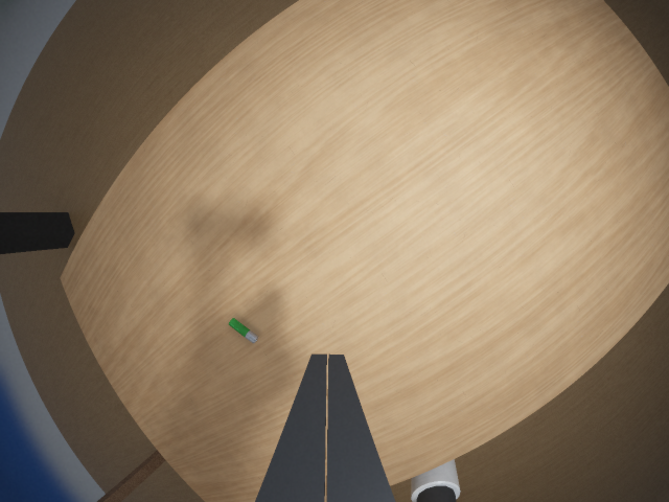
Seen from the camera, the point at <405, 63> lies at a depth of 35.7 centimetres.
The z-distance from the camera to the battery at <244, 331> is 42.3 centimetres.
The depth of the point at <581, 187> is 31.8 centimetres.
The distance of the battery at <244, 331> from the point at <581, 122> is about 61.6 centimetres.
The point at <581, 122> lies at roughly 30.7 centimetres from the camera.
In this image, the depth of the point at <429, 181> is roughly 36.7 centimetres.
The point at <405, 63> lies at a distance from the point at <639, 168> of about 43.2 centimetres.
